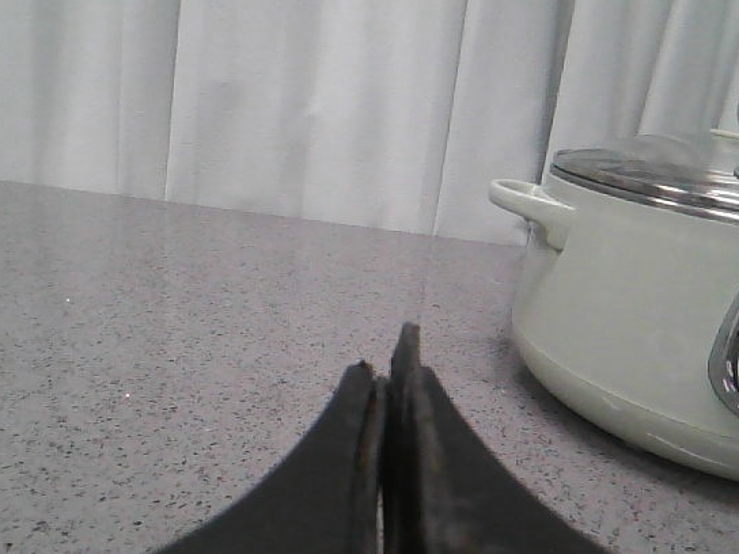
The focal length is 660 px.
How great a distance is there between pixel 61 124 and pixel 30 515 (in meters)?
0.62

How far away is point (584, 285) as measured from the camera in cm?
33.9

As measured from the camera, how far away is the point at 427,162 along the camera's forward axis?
0.77m

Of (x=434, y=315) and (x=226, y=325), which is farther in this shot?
(x=434, y=315)

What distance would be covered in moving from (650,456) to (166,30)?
638mm

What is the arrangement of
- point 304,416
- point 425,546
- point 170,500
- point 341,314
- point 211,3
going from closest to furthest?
point 425,546 < point 170,500 < point 304,416 < point 341,314 < point 211,3

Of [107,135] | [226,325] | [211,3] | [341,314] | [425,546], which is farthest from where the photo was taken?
[107,135]

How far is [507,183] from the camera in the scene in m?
0.40

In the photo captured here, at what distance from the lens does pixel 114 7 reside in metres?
0.72

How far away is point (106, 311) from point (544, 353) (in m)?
0.28

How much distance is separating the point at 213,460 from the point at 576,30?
0.61 m

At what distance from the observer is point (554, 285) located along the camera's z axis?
0.36m

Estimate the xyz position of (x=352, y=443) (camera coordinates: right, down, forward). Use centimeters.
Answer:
(-0.2, 2.2, 9.1)

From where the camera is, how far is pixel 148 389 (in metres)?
0.36

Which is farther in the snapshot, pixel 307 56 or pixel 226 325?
pixel 307 56

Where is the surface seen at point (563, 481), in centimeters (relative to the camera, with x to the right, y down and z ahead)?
(9.1, 9.6, 31.3)

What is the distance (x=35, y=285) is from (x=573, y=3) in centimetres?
59.6

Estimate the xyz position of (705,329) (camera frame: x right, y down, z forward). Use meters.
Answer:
(0.150, 0.023, 0.294)

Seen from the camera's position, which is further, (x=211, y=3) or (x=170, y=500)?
(x=211, y=3)

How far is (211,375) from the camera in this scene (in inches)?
14.94

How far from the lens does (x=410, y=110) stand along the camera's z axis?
0.75 meters

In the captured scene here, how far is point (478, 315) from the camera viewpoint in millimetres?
529

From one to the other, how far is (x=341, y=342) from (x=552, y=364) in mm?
145
